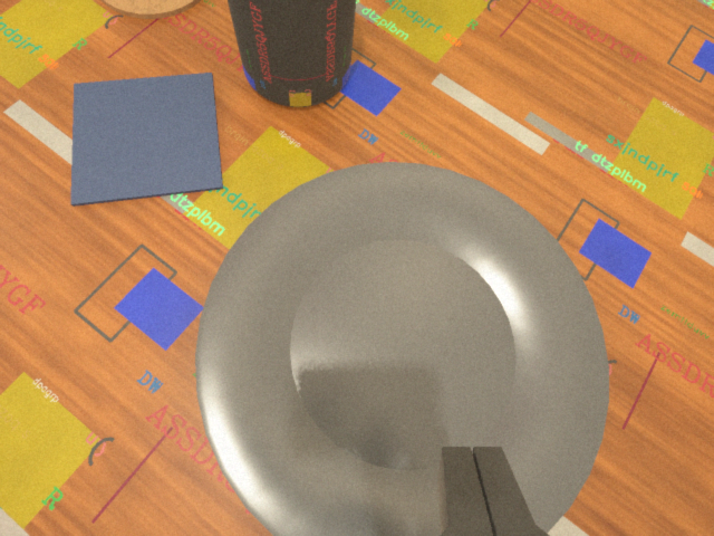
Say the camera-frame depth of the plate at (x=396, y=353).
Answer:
Around 23.8 cm.
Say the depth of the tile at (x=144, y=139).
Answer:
Around 26.9 cm.
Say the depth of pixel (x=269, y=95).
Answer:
Around 27.8 cm.
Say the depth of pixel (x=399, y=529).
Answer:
Around 20.5 cm.
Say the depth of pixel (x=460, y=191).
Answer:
Around 26.3 cm.
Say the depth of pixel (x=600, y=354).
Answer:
Around 23.6 cm.
